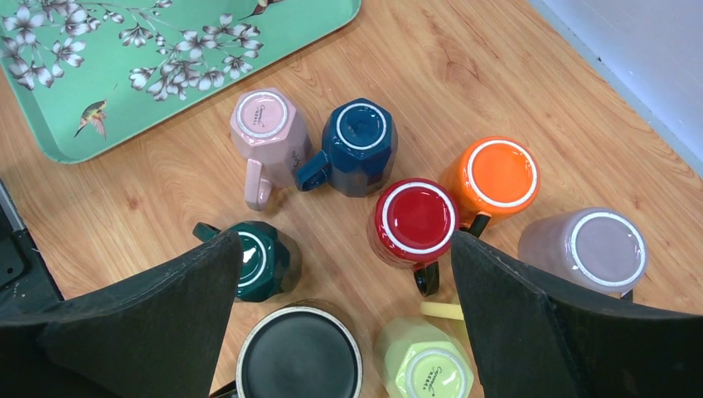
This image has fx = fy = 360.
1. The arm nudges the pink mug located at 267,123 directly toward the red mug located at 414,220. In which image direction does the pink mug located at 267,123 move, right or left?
Right
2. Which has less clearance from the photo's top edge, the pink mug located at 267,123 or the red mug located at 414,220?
The pink mug
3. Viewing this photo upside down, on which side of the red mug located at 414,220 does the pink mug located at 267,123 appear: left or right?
Right
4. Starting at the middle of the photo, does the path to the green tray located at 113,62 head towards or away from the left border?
Towards
